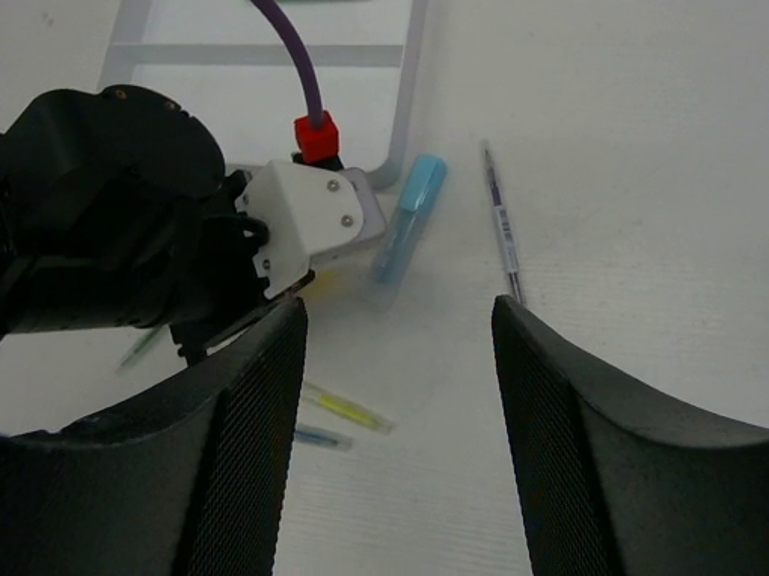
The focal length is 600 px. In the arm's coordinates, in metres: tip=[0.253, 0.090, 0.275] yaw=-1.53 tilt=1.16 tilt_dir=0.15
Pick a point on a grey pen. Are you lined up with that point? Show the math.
Grey pen: at (502, 225)
Spot straight below the gripper: (501, 352)
Gap right in the picture ≈ 0.005 m
Gap up in the picture ≈ 0.087 m
Picture right, in the arm's axes = (cos(yaw), sin(yaw)) = (cos(-1.53), sin(-1.53)) = (0.041, -0.999)
Picture up, in the arm's axes = (-sin(yaw), cos(yaw)) = (0.999, 0.041)
Move = gap right × picture right + gap up × picture up = 0.005 × (0.041, -0.999) + 0.087 × (0.999, 0.041) = (0.087, -0.001) m
New position = tip + move = (0.253, 0.090) + (0.087, -0.001) = (0.340, 0.089) m
Length of the move = √(0.087² + (-0.001)²) = 0.087 m
Lined up (within 0.02 m)? 0.087 ≥ 0.02, so no
